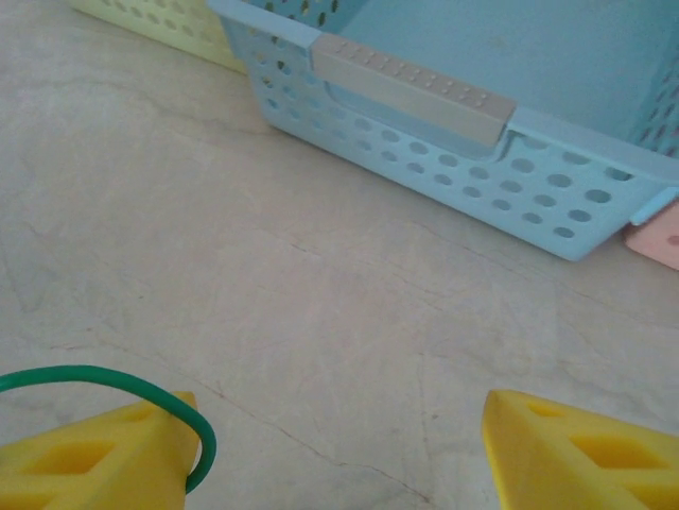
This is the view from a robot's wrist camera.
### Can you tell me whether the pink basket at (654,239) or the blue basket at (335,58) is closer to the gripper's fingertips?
The blue basket.

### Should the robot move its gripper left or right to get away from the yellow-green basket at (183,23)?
Right.

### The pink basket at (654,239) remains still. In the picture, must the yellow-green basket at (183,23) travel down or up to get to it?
Down.

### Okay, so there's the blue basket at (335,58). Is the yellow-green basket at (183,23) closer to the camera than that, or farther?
Farther.

